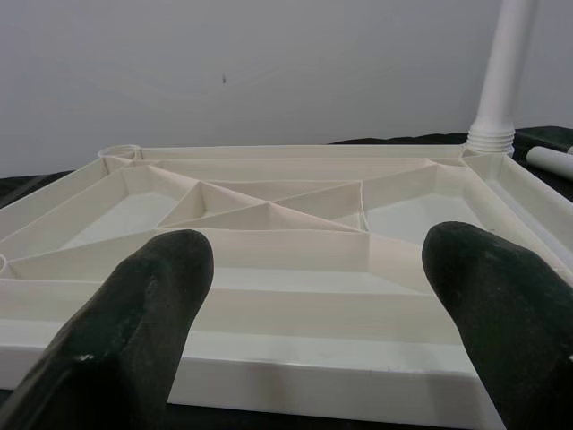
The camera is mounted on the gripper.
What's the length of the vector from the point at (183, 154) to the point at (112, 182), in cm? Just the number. 9.7
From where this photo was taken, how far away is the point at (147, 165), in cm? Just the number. 43.6
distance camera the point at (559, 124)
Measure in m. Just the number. 0.631
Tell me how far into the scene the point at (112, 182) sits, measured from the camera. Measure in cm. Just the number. 40.8
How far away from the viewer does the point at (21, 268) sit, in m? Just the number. 0.253
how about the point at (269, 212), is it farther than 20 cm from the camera yep
